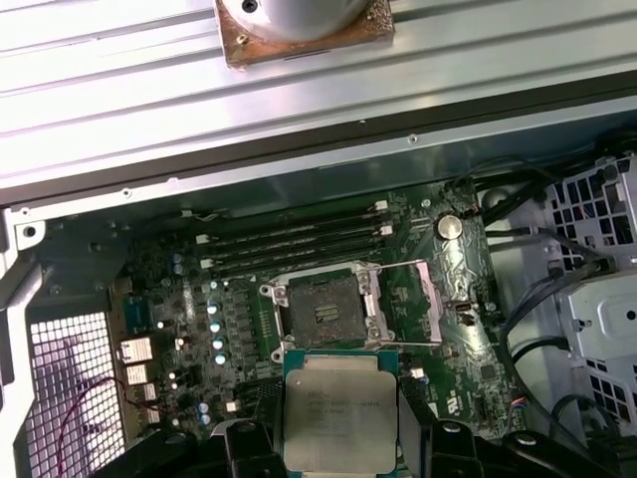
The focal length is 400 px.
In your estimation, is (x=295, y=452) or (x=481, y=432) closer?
(x=295, y=452)

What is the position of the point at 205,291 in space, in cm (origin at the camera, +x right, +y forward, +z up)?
(-9.2, 32.9, -4.0)

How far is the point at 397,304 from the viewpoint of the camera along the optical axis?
32.7cm

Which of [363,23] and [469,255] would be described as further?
[363,23]

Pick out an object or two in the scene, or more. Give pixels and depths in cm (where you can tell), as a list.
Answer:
- silver-topped cpu (338, 410): 15.1 cm
- cpu cover (428, 295)

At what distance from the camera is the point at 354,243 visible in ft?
1.080

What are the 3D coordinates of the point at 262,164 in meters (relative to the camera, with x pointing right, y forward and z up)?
(-0.025, 0.186, 0.037)

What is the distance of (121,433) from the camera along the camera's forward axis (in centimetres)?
28.7

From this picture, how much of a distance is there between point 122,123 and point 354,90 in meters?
0.217

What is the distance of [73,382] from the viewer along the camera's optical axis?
246mm

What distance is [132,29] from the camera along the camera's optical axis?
37.1 cm

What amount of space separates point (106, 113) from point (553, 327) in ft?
1.459

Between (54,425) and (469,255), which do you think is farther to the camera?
(469,255)

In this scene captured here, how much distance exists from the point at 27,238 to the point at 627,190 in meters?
0.347

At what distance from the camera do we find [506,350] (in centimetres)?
31.2

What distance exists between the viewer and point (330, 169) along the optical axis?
0.234 m

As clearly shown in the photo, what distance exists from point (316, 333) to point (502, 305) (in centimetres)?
16.3

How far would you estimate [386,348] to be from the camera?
12.74 inches
